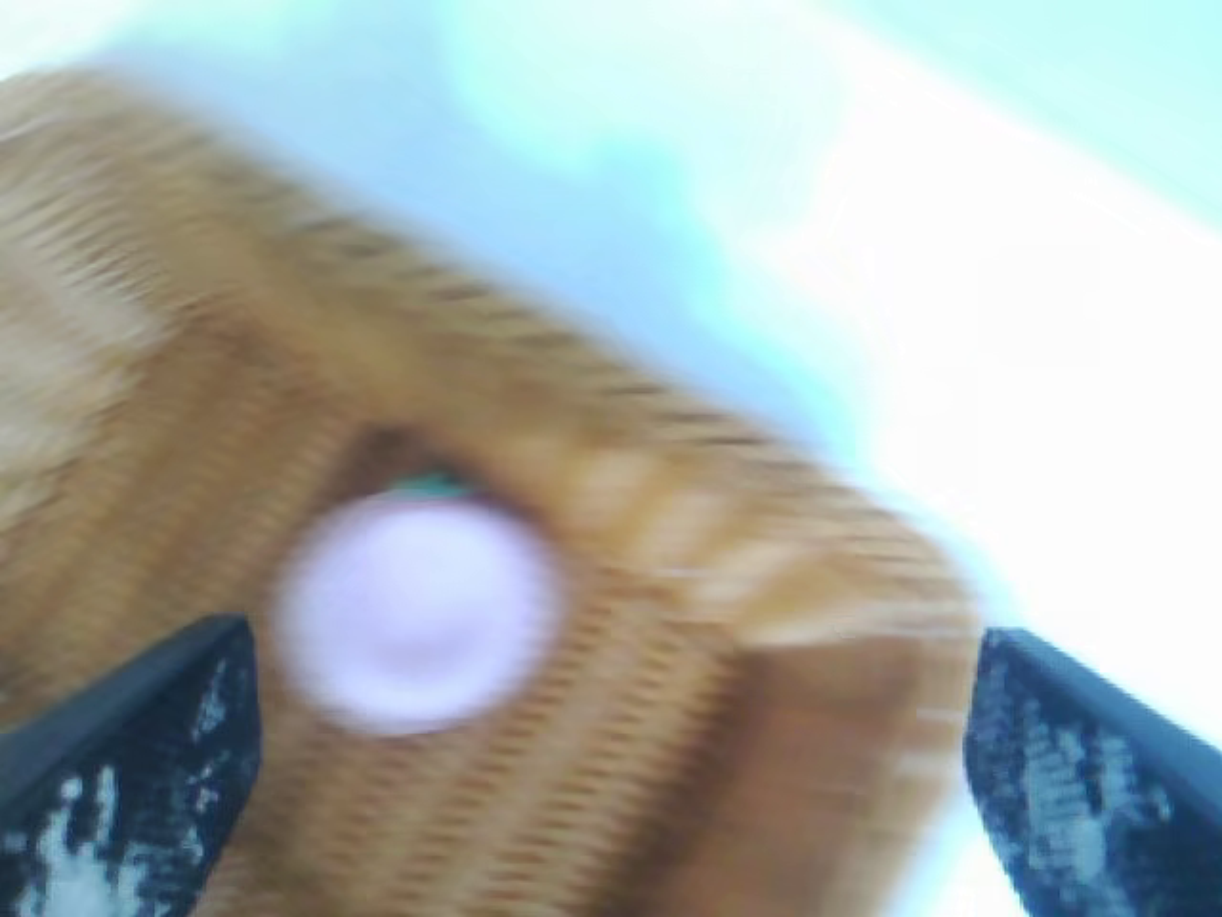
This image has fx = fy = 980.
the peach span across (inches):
3
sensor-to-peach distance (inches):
10
